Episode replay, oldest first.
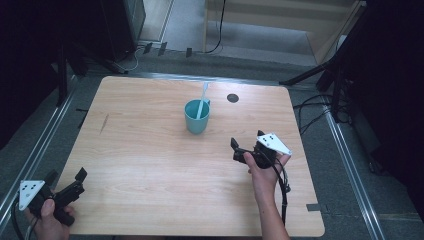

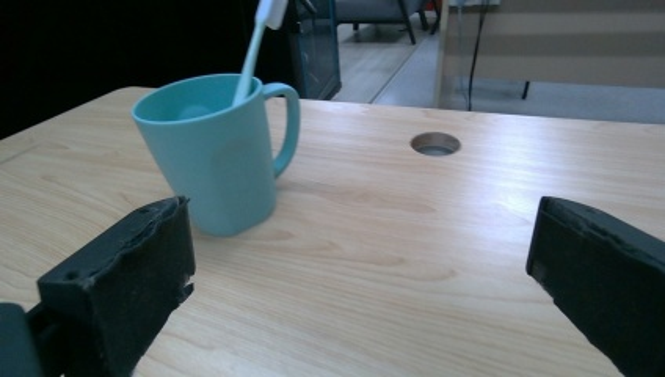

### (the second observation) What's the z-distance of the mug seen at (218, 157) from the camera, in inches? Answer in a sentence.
That's 8 inches.

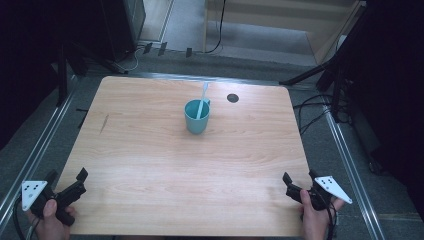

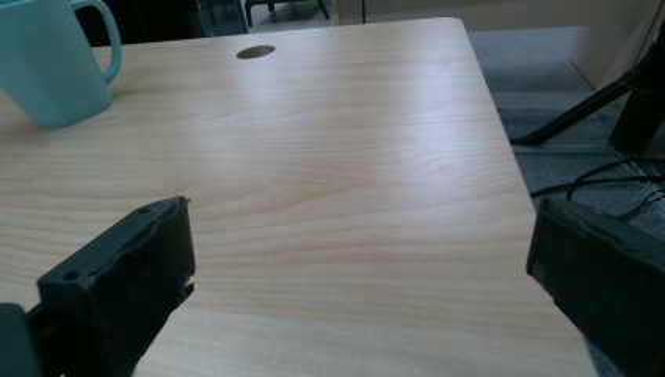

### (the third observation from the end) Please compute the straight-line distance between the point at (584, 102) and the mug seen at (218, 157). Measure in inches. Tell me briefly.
Roughly 83 inches.

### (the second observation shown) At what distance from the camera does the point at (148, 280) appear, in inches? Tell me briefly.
Close to 3 inches.

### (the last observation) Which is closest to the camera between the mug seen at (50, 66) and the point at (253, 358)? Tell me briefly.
The point at (253, 358), it seems.

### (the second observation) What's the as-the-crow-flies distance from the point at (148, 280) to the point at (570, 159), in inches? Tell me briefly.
Estimated: 14 inches.

